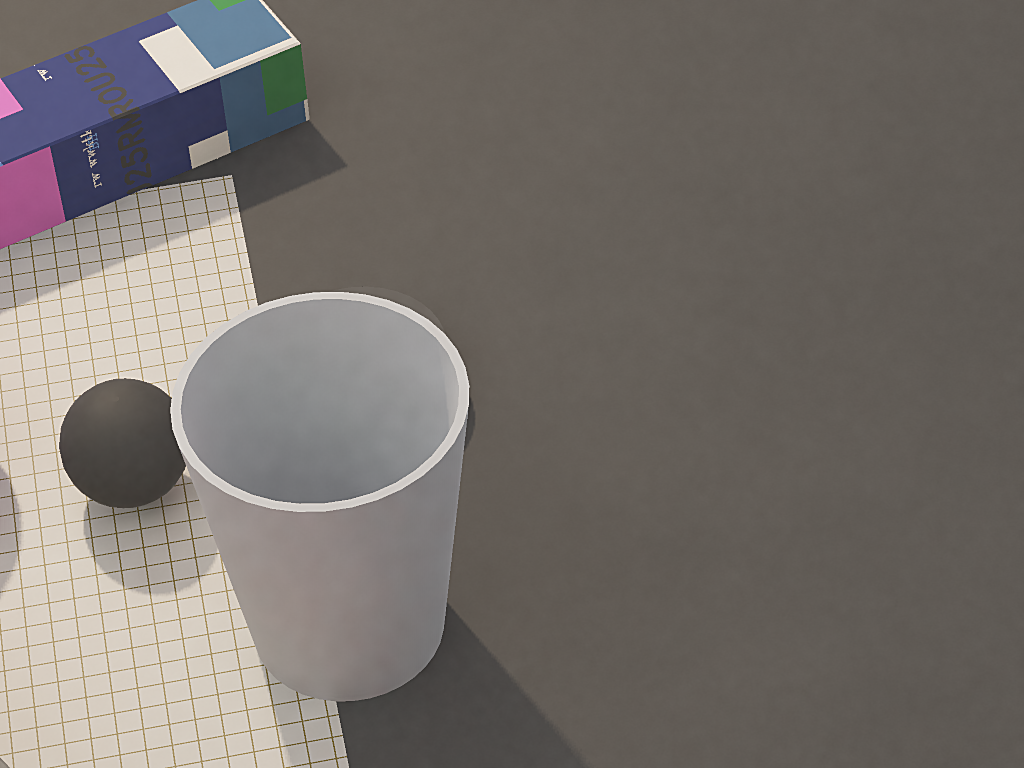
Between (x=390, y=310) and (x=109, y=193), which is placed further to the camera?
(x=109, y=193)

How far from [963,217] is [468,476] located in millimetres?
214

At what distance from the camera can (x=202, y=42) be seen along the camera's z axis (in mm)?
1029

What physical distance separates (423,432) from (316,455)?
0.136 ft

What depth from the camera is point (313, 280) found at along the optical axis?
998 millimetres

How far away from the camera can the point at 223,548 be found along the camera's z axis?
0.83 meters

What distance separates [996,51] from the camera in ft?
3.51

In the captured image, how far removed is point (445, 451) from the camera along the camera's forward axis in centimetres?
79.6

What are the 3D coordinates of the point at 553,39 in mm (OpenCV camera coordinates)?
(16, -134, 1084)

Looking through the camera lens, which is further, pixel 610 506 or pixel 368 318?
pixel 610 506

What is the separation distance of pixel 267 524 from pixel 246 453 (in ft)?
0.24

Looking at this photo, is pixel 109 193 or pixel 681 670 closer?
pixel 681 670

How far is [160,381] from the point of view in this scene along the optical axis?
96.6 cm

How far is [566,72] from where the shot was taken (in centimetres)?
107.0

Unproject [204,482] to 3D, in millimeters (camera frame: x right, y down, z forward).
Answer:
(-88, 28, 796)

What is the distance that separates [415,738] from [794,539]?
0.471 ft

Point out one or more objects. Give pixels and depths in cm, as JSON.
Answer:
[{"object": "ball", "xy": [121, 444], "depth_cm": 89.6}]

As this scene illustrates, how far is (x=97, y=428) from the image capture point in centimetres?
89.8
